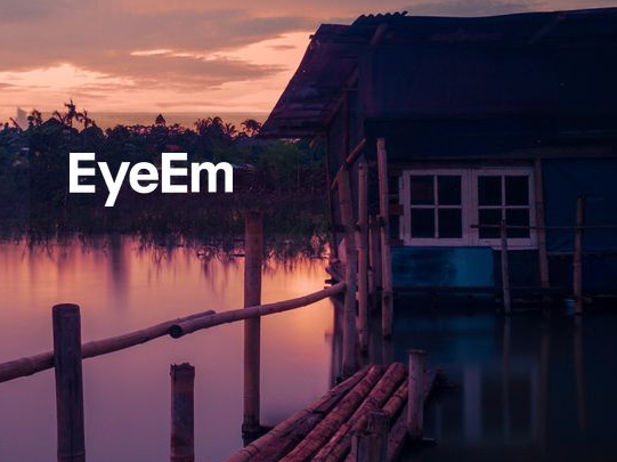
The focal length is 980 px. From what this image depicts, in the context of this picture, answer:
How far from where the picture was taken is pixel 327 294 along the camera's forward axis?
11.4 m

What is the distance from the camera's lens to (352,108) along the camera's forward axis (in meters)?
19.0

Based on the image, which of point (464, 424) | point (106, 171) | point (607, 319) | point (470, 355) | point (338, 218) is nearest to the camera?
point (464, 424)

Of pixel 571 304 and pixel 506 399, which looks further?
pixel 571 304

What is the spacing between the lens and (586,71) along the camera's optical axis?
650 inches

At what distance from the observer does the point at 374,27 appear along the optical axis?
14.9m

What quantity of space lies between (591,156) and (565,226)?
4.19 feet

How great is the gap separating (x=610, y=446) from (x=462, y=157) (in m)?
8.40

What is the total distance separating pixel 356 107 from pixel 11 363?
13772 mm

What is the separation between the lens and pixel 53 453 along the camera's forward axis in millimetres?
9637

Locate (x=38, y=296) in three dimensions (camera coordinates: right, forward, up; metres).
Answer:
(-5.39, 19.43, -1.29)

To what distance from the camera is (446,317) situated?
16.2 m

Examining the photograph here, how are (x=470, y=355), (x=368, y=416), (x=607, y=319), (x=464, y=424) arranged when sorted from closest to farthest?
(x=368, y=416) → (x=464, y=424) → (x=470, y=355) → (x=607, y=319)

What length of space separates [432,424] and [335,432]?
5.12ft

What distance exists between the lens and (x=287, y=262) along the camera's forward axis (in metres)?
24.2

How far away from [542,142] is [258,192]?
91.2ft

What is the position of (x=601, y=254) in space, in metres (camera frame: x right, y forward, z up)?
(4.78, 16.49, -0.37)

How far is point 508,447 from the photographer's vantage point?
8.75 meters

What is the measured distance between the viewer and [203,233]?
29.9m

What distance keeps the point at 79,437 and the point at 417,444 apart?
396 centimetres

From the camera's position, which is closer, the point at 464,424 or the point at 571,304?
the point at 464,424

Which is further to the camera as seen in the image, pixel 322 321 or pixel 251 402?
pixel 322 321

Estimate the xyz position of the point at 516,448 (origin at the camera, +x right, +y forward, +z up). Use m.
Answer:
(1.77, 8.71, -1.86)
